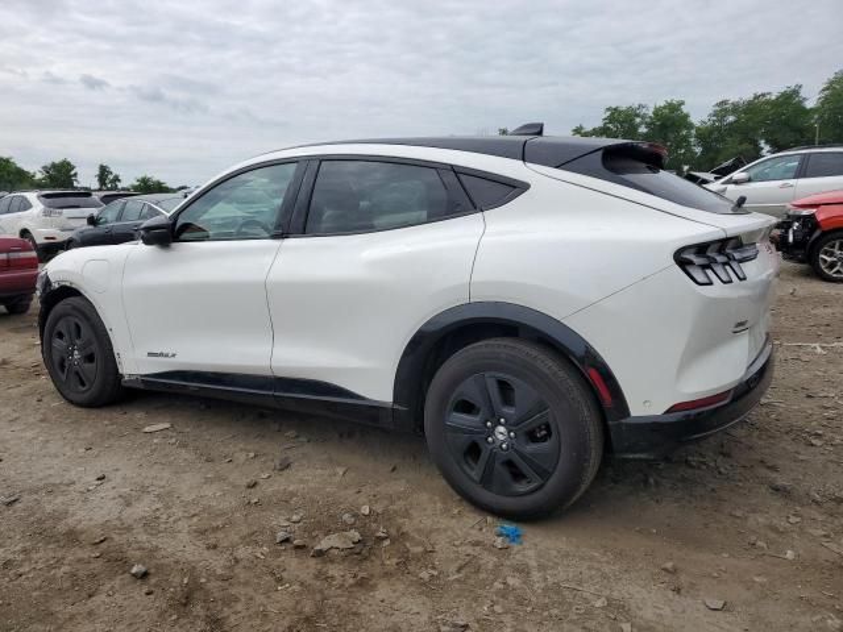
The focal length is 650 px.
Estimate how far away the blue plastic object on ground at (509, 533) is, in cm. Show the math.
Endpoints: (496, 534), (523, 534)
Real span ≈ 11.1 cm
Span in pixels = 523 − 496 = 27 px
Depth = focal length × real span / span in pixels = 650 × 11.1 / 27 = 267.2 cm
